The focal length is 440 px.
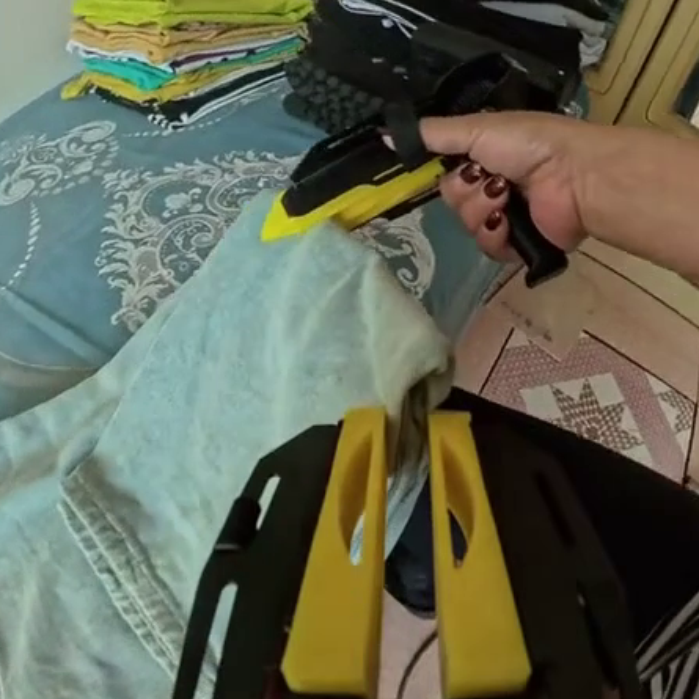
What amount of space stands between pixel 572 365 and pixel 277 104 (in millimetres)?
1370

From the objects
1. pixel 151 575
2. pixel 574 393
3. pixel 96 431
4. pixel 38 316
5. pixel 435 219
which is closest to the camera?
pixel 151 575

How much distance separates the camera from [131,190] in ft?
2.691

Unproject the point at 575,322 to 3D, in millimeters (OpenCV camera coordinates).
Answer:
(935, -138, 1698)

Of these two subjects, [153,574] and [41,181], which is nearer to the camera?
[153,574]

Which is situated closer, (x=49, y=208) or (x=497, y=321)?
(x=49, y=208)

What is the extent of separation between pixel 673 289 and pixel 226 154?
2014mm

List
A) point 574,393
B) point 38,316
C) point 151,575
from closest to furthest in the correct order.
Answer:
point 151,575, point 38,316, point 574,393

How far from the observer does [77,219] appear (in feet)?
2.547

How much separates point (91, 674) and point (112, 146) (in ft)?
3.403

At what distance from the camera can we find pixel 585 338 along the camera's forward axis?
5.506 feet

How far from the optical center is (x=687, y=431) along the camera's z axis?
1479 millimetres

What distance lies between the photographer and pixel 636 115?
1370 millimetres

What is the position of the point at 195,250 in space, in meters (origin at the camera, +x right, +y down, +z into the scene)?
(-0.257, -0.170, 0.721)

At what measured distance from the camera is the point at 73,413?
1.650 ft

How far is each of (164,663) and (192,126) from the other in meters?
1.051

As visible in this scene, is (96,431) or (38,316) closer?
(96,431)

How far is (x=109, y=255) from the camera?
2.354 ft

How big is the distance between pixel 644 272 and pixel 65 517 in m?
2.288

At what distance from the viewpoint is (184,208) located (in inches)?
30.92

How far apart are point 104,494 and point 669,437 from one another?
73.70 inches

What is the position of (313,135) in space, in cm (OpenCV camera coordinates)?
(-8.7, -47.4, 93.7)

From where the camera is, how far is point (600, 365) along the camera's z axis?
1.612 m
